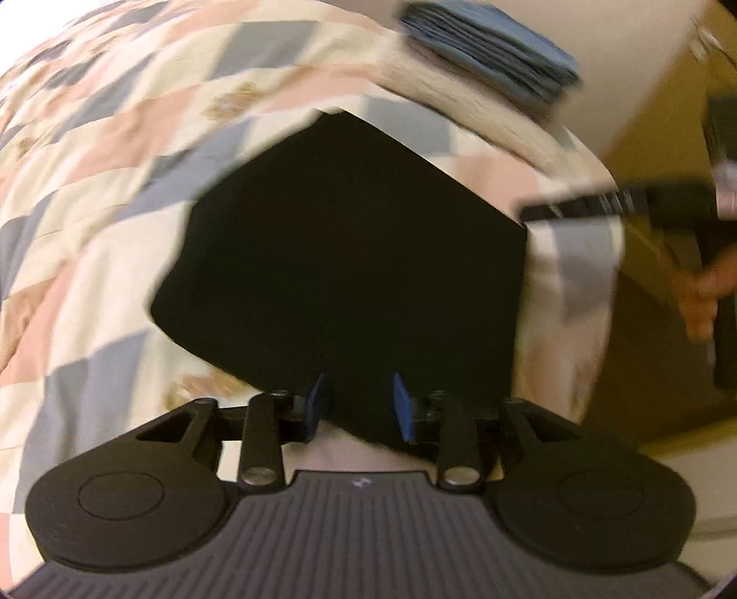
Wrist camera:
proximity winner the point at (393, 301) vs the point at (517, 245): The point at (393, 301)
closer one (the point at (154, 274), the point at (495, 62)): The point at (154, 274)
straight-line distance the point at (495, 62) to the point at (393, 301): 356mm
